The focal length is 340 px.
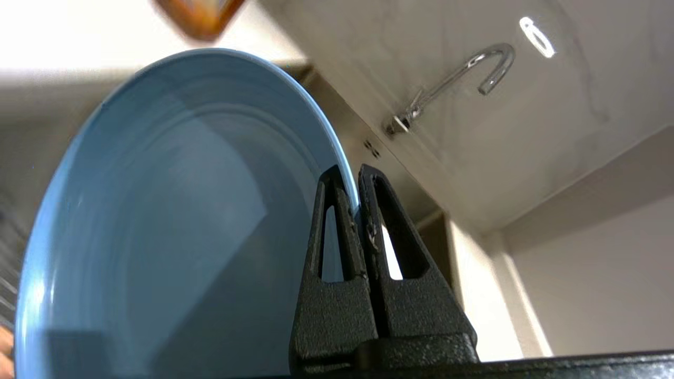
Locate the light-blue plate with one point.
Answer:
(174, 221)

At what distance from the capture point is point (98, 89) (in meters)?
0.311
